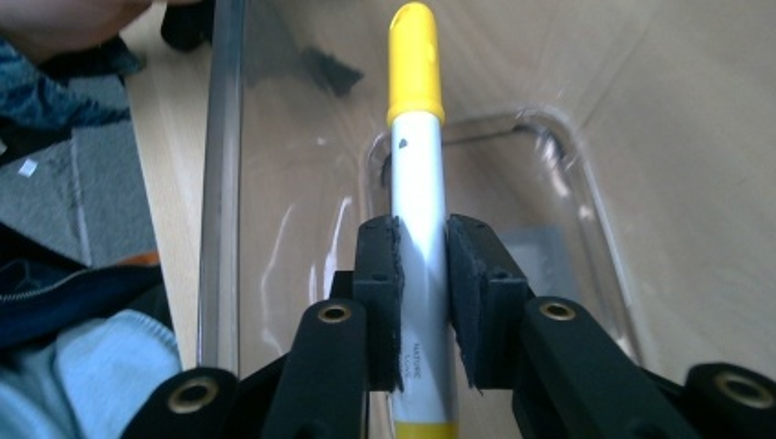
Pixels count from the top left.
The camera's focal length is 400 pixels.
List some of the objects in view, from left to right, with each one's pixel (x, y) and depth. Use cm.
- black object: [566, 374]; 6.9 cm
- clear plastic container: [623, 152]; 21.8 cm

